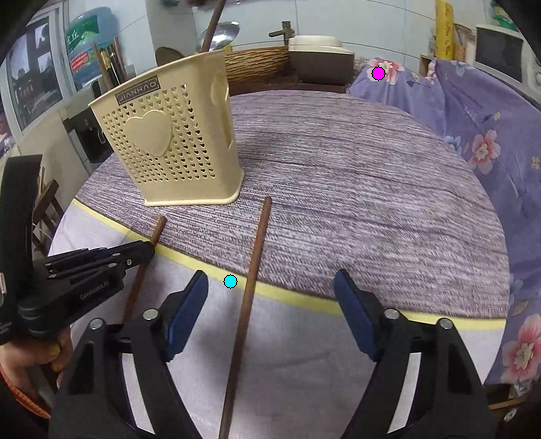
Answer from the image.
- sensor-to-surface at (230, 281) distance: 16.3 centimeters
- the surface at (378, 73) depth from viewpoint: 51.7 centimeters
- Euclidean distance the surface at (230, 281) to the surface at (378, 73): 76.9 centimeters
